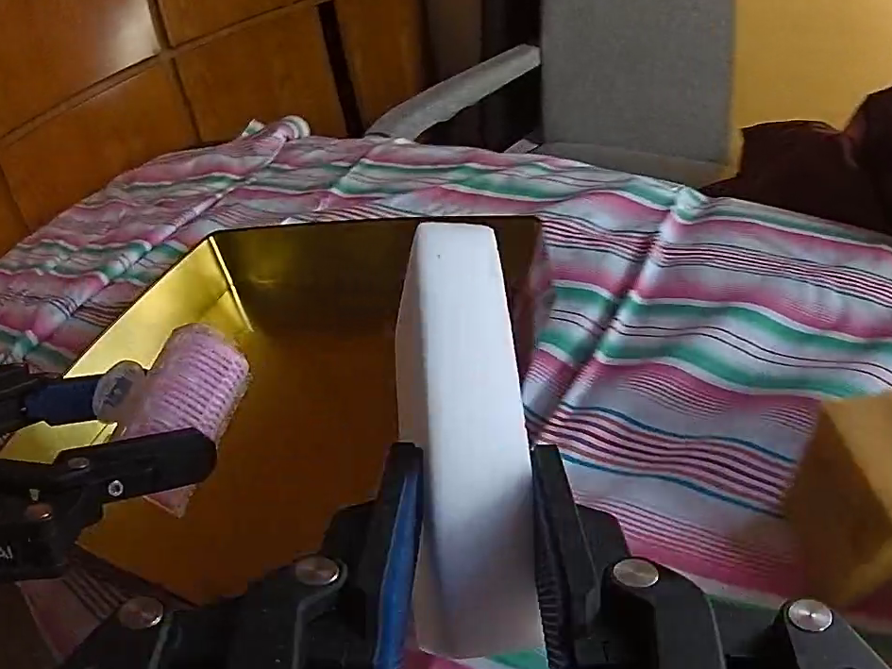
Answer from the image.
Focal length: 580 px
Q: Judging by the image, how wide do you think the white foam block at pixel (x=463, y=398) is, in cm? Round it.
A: Around 2 cm.
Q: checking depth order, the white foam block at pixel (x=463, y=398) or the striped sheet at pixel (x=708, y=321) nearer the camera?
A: The white foam block.
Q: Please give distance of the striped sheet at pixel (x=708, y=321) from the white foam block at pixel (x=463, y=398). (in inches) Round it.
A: Around 10 in.
